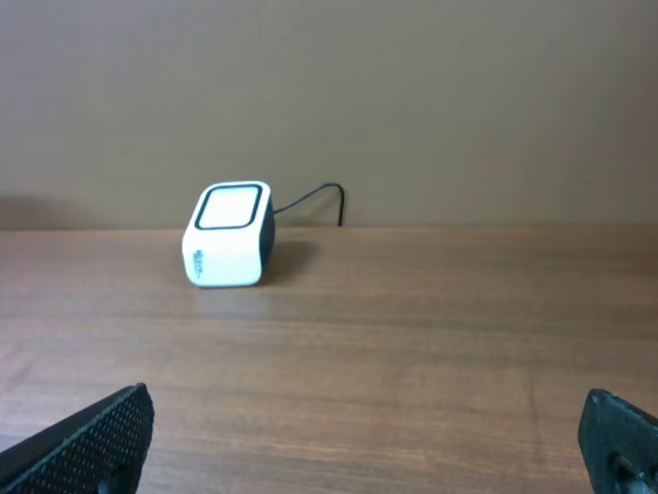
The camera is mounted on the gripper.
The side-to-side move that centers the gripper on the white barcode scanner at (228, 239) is 15.4 centimeters to the left.
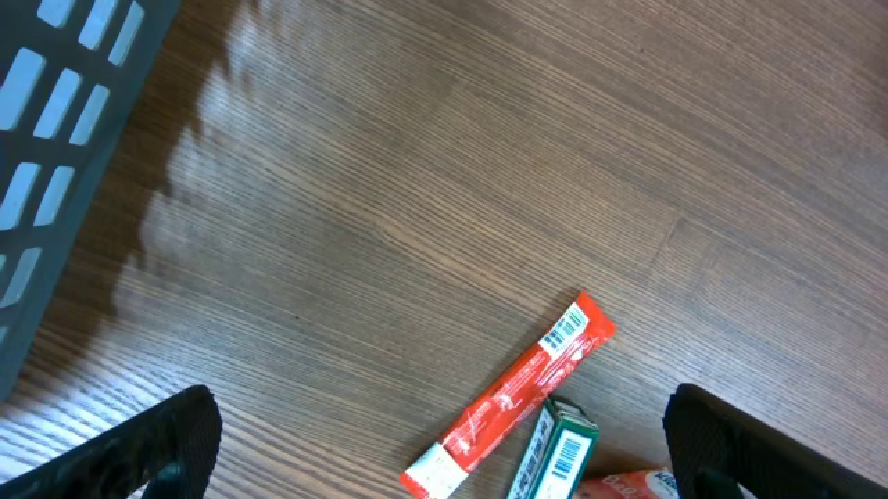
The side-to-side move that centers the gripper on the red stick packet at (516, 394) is 4.3 centimeters to the right.
